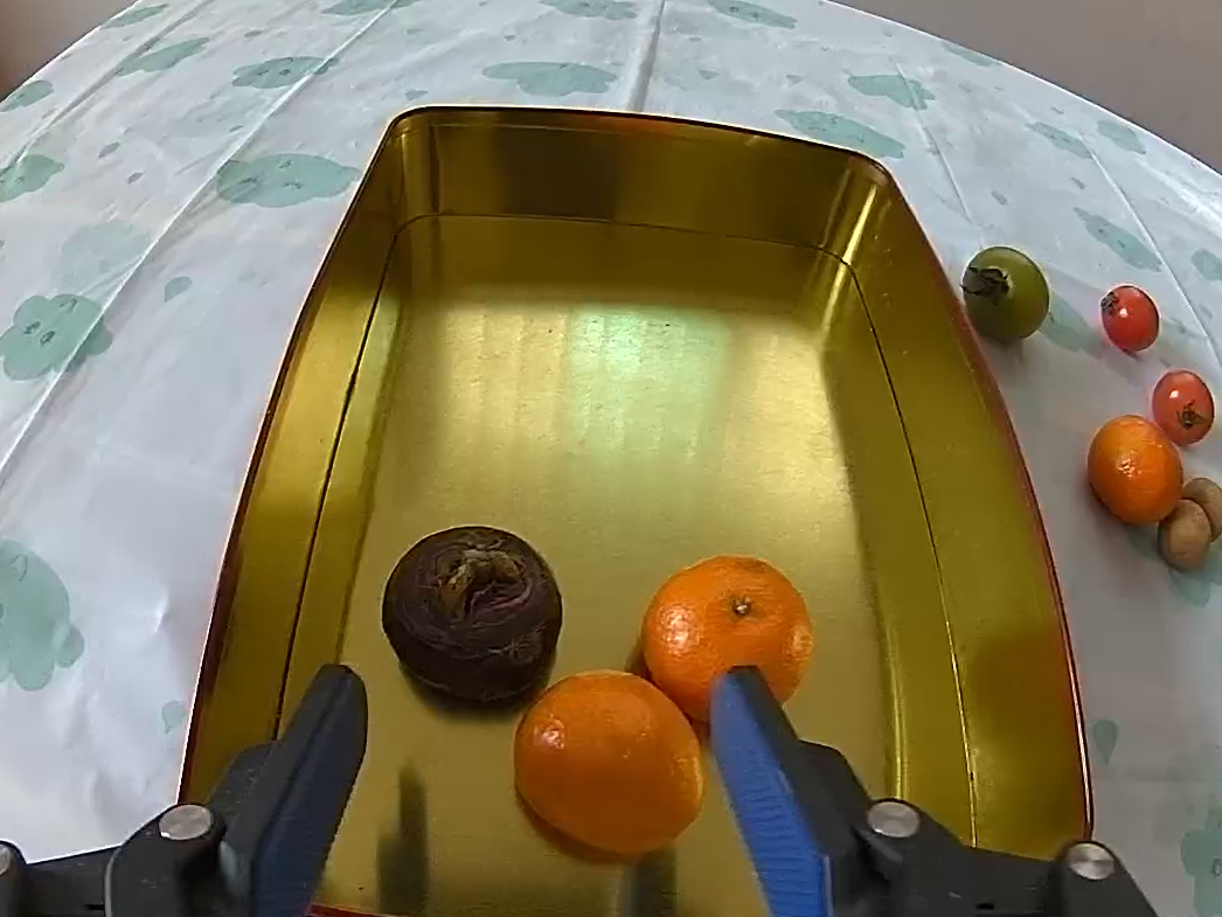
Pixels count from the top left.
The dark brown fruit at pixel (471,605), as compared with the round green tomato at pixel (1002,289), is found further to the left in the image.
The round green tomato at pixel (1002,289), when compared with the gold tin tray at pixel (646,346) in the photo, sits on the right.
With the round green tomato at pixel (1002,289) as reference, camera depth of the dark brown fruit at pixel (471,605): closer.
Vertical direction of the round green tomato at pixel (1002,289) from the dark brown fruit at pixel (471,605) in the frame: up
